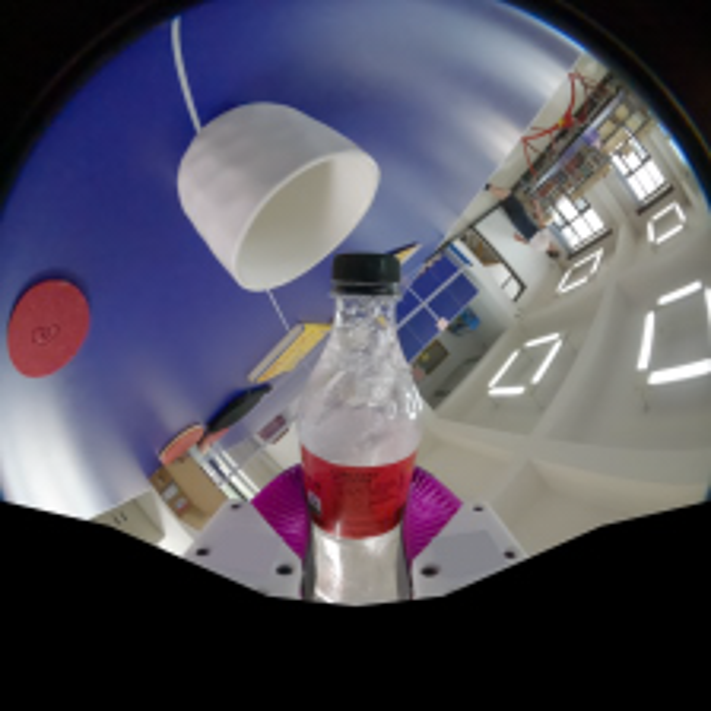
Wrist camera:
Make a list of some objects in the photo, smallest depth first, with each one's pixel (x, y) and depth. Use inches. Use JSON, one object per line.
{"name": "white cup", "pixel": [271, 192], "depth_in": 4.4}
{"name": "red round coaster", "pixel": [176, 449], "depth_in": 22.2}
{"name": "cardboard box", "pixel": [182, 484], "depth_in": 24.4}

